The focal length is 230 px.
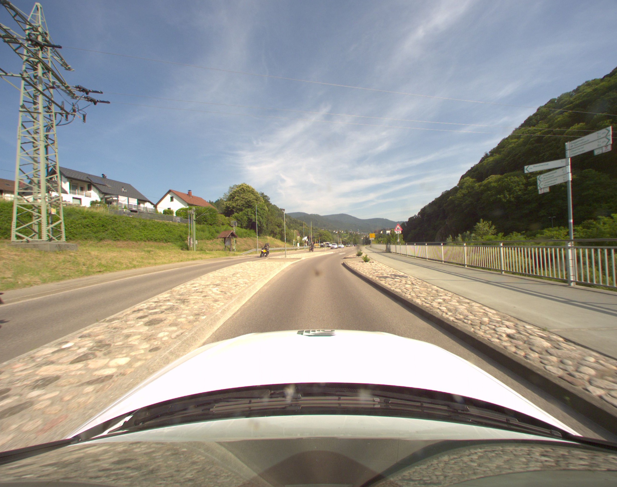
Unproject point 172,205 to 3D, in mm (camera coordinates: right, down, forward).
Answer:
(-35436, -9232, 58514)

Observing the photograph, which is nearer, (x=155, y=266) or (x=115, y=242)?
(x=155, y=266)

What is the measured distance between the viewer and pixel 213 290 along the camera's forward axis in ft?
20.8

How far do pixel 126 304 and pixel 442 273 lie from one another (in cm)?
1066

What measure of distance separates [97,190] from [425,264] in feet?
193

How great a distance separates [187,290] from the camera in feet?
20.6

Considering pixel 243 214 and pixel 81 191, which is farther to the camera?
pixel 243 214

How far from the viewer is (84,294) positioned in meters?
7.49

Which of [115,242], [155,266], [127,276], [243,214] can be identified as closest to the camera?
[127,276]

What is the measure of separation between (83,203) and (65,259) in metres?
46.0

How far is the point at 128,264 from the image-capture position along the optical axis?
15707 mm

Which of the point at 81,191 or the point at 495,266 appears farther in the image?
the point at 81,191

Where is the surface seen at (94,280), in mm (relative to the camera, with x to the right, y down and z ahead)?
(-9337, 1637, 9857)

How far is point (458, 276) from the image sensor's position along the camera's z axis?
834 cm

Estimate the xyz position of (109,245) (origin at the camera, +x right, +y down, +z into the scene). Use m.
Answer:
(-26.80, 0.40, 30.48)

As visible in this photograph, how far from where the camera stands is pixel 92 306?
565cm

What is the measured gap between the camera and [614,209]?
73.5m

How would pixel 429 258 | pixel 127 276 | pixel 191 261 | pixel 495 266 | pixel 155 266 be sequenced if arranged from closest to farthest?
pixel 495 266
pixel 127 276
pixel 429 258
pixel 155 266
pixel 191 261

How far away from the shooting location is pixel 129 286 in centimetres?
877

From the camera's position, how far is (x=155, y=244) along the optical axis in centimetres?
3680

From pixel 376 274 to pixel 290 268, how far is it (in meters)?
6.84

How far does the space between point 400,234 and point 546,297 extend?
20577 millimetres

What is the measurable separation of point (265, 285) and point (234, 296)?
273 cm
